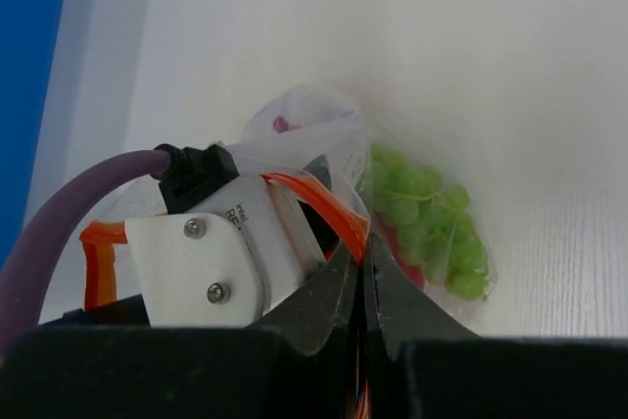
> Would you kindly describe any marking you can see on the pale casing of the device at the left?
It has some small dark lettering printed near its upper edge.
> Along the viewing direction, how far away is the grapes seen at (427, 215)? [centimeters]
I'd estimate 31.3 cm.
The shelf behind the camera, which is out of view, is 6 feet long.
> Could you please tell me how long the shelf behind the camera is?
6 feet long
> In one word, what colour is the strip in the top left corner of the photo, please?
Blue
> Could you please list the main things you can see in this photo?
There is a clear plastic bag of grapes on a pale surface, a robot gripper with orange edging and a thick cable, and a blue area in the corner.
